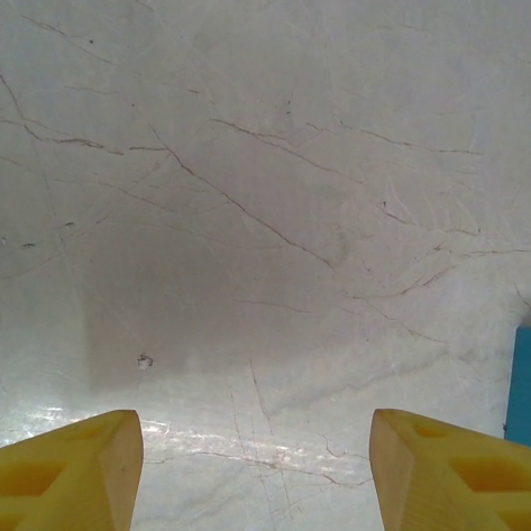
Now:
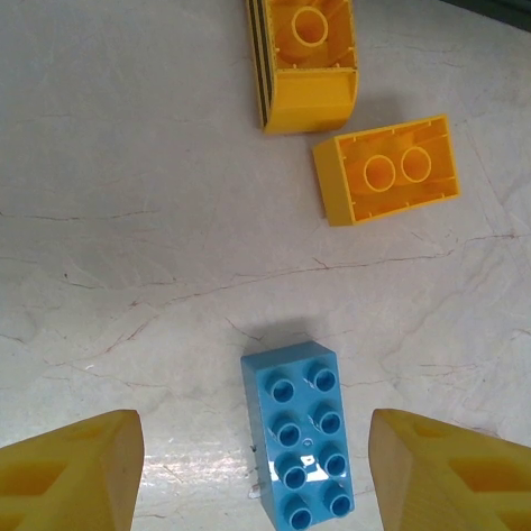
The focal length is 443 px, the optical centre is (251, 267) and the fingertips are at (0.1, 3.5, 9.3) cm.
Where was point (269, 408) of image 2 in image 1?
out of view
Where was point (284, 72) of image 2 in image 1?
out of view
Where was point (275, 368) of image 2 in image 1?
out of view
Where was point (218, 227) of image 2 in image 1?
[530, 184]
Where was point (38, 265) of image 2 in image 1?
[363, 186]
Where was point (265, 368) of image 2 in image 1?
out of view
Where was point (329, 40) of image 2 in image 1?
out of view
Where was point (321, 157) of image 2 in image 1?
out of view
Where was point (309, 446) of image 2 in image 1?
out of view
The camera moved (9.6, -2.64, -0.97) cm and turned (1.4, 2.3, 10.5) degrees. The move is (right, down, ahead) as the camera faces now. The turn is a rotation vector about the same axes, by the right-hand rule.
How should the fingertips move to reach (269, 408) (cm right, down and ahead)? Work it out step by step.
Match in image 1: out of view, so can't triangulate
Estimated depth: about 15.5 cm
Right of the camera = (x - centre x) * depth / focal length = (269 - 251) * 15.5 / 443 = 0.6 cm
Down from the camera = (y - centre y) * depth / focal length = (408 - 267) * 15.5 / 443 = 4.9 cm
From the fingertips = (right, down, depth) - fingertips = (0.6, 4.9, 15.5) - (0.1, 3.5, 9.3) = (0.5, 1.4, 6.2) cm
Between the fingers? no
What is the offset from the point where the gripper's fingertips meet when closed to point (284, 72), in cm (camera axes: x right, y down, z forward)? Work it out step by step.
Match in image 1: out of view, so can't triangulate
Estimated depth: about 14.4 cm
Right of the camera = (x - centre x) * depth / focal length = (284 - 251) * 14.4 / 443 = 1.1 cm
Down from the camera = (y - centre y) * depth / focal length = (72 - 267) * 14.4 / 443 = -6.3 cm
From the fingertips = (right, down, depth) - fingertips = (1.1, -6.3, 14.4) - (0.1, 3.5, 9.3) = (1.0, -9.8, 5.1) cm
Between the fingers? no
